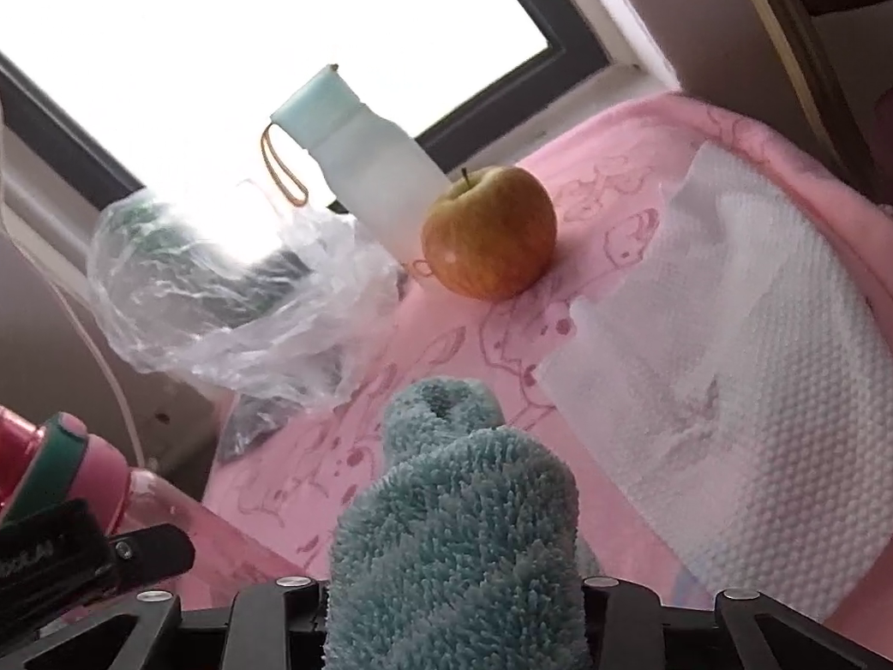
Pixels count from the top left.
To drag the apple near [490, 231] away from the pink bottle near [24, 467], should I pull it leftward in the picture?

no

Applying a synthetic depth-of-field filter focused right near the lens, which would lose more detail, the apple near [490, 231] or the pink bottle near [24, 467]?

the apple

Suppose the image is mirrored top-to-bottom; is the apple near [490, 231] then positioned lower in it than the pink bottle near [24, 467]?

yes

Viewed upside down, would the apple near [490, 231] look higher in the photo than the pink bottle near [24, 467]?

no

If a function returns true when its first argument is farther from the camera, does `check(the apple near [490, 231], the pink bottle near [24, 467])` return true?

yes

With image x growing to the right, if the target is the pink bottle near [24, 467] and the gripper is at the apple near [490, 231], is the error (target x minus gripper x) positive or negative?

negative

